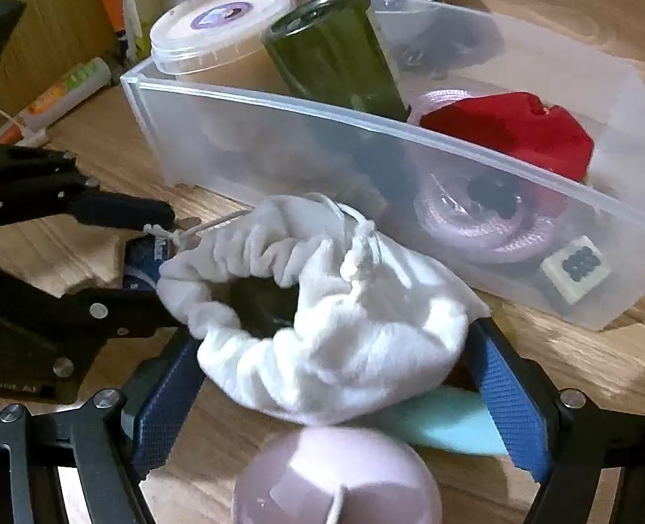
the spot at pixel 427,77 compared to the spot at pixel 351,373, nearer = The spot at pixel 351,373.
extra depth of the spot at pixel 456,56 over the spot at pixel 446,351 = 119mm.
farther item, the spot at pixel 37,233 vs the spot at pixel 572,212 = The spot at pixel 37,233.
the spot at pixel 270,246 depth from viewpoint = 101mm.
